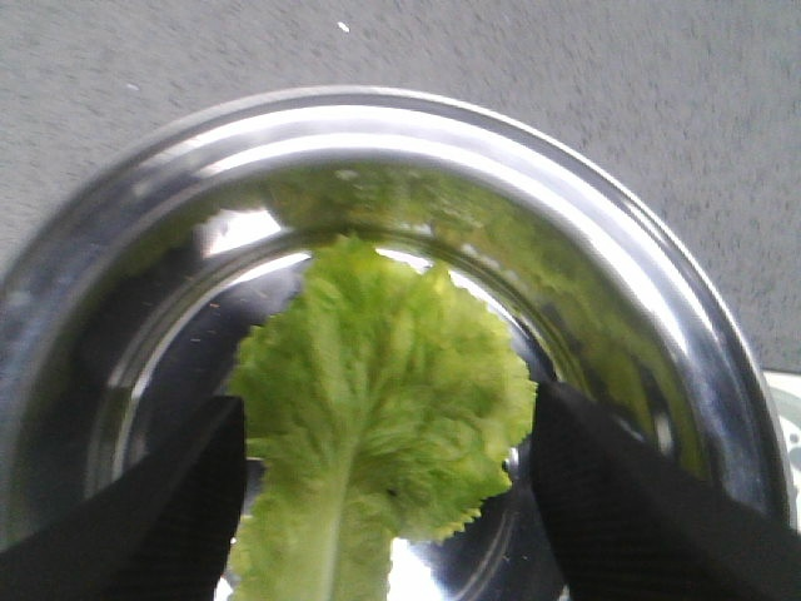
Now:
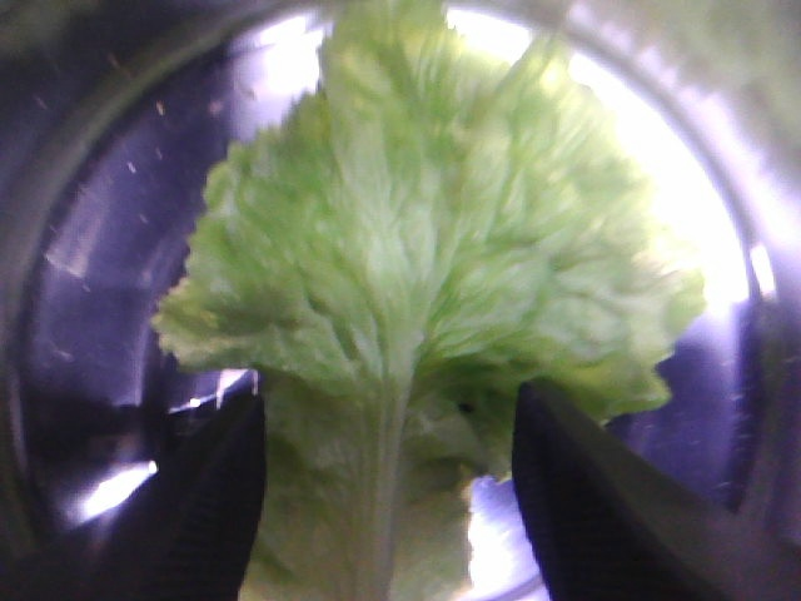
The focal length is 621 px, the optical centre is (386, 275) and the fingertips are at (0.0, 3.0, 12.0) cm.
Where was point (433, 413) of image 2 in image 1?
[365, 489]
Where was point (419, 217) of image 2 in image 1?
[359, 368]
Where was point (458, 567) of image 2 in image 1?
[379, 594]
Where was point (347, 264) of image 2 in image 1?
[316, 397]
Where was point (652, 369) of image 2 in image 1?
[498, 465]
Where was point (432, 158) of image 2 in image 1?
[366, 334]
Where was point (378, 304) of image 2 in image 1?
[333, 421]
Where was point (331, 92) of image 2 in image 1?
[308, 298]
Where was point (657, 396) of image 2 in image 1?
[504, 482]
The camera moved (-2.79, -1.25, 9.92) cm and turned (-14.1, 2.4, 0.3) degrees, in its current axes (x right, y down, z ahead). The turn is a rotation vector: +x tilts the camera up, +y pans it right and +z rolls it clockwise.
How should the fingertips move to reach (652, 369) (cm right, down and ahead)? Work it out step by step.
In image 1: (498, 465)
Lens distortion: small
Without the rotation = (498, 465) rotated by (14.1, -2.4, -0.3) degrees = (468, 305)
Disparity in x = 468 - 652 = -184 px
Pixels from centre = 468 - 386 = 82 px
Depth = (focal length * move right - pixels from centre * move ahead) / disparity = (621 * (-2.79) - 82 * 9.92) / (-184) = (-1732.59 - 813.44) / (-184) = -2546.03 / (-184) = 13.8 cm
Right of the camera = (x - centre x) * depth / focal length = (652 - 386) * 13.8 / 621 = 5.9 cm
Down from the camera = (y - centre y) * depth / focal length = (369 - 275) * 13.8 / 621 = 2.1 cm
From the fingertips = (right, down, depth) - fingertips = (5.9, 2.1, 13.8) - (0.0, 3.0, 12.0) = (5.9, -0.9, 1.8) cm
If I closed now, would that point be between the fingertips? no
